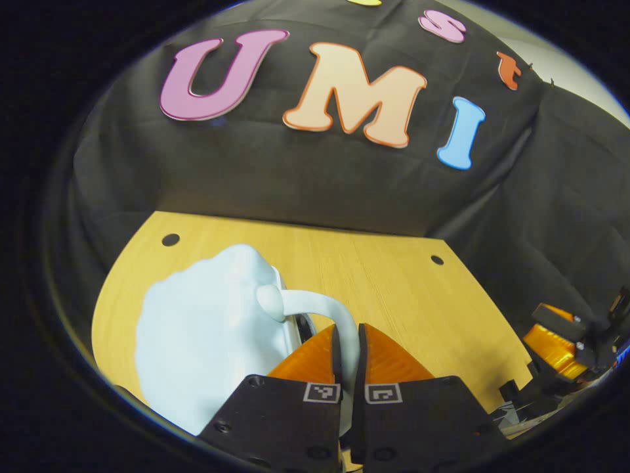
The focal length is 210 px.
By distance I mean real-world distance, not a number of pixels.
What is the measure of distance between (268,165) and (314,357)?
47.9 centimetres

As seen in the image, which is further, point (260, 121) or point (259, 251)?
point (259, 251)

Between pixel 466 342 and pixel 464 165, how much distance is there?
601 millimetres

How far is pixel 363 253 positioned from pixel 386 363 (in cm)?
50.4

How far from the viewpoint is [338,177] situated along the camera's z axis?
1.704ft

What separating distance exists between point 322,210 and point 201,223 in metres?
0.358

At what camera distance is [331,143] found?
17.64 inches

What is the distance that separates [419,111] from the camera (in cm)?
39.5

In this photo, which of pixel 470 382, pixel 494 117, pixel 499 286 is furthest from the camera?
pixel 499 286

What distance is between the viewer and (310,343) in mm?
107

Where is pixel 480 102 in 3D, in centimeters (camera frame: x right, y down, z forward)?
(46.5, -48.1, 35.5)

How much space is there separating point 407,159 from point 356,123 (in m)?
0.187

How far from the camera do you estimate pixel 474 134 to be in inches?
17.00

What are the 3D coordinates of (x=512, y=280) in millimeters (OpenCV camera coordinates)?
(800, 208, 561)

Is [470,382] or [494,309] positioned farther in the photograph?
[494,309]

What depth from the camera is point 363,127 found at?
1.376 ft

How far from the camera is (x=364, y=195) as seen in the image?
1.871 feet

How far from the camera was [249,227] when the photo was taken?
578 millimetres

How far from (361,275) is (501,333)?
466 mm

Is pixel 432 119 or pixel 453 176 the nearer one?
pixel 432 119

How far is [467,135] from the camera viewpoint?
43.7cm

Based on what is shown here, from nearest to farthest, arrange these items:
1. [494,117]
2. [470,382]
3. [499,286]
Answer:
[470,382], [494,117], [499,286]

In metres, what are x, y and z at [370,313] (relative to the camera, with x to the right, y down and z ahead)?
(0.111, 0.185, 0.401)
